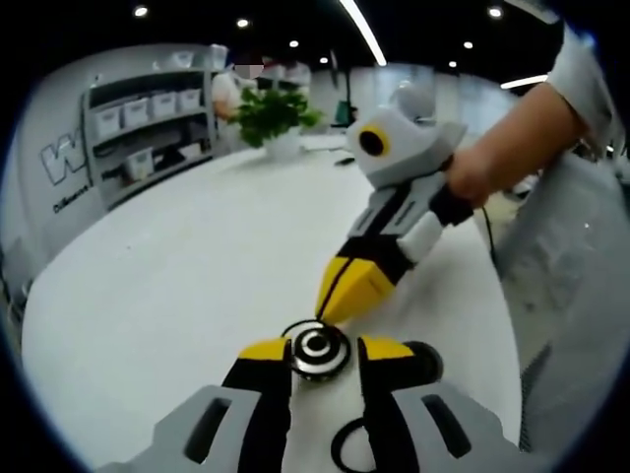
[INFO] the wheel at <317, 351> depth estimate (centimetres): 12.5
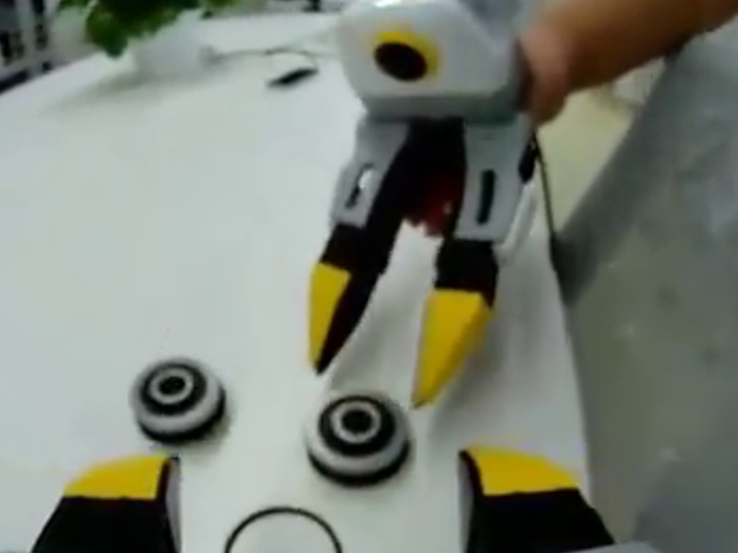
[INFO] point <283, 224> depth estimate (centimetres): 32.7
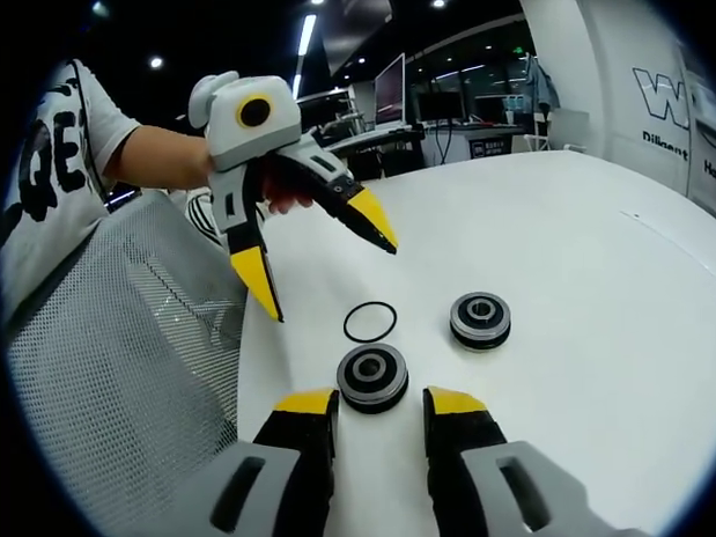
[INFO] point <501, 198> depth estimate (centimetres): 33.8
